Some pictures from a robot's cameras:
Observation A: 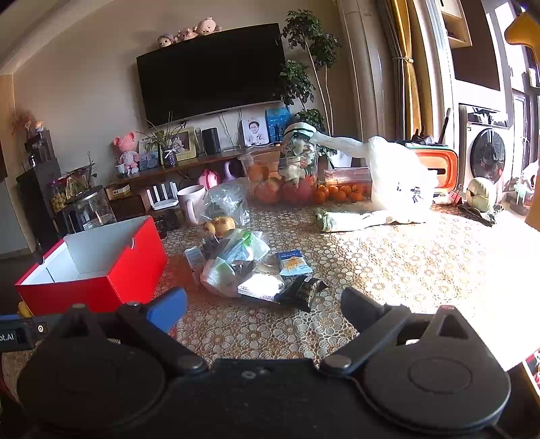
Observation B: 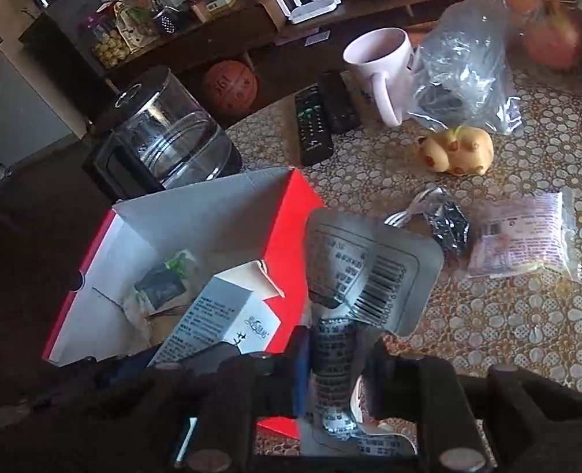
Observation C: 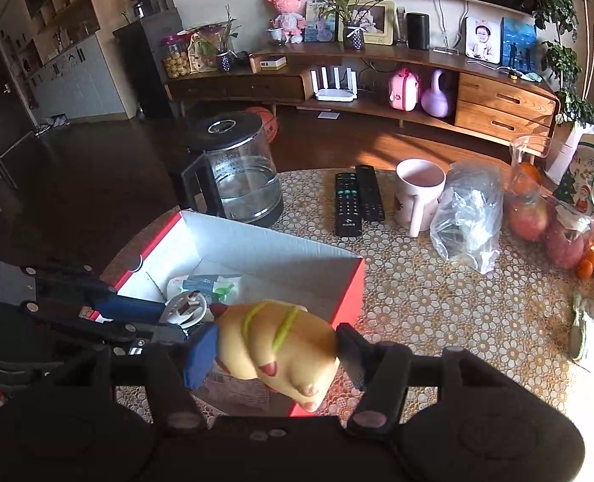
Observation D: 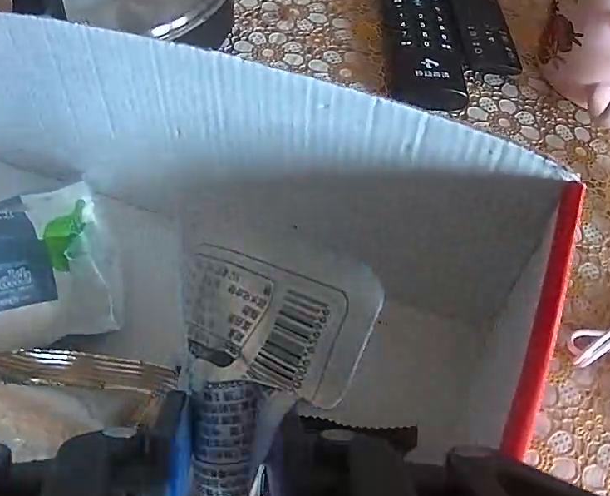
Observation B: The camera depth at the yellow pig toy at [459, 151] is 38 centimeters.
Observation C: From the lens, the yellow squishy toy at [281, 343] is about 13 centimeters away.
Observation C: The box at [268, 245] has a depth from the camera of 41 centimeters.
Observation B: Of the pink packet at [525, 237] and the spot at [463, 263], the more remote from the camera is the spot at [463, 263].
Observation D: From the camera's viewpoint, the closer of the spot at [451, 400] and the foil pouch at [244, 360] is the foil pouch at [244, 360].
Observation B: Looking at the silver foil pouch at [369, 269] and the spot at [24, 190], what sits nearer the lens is the silver foil pouch at [369, 269].
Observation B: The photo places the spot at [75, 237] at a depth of 205 centimeters.
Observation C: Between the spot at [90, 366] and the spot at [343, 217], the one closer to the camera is the spot at [90, 366].
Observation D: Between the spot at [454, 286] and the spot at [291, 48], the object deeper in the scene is the spot at [291, 48].
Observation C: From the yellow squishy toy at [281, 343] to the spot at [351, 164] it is 148 centimeters.
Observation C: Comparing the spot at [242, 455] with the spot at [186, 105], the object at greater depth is the spot at [186, 105].
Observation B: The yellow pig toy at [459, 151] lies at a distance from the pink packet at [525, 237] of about 12 centimeters.
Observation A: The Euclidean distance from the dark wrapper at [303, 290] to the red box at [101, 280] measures 28 centimeters.
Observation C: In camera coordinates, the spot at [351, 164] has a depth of 152 centimeters.
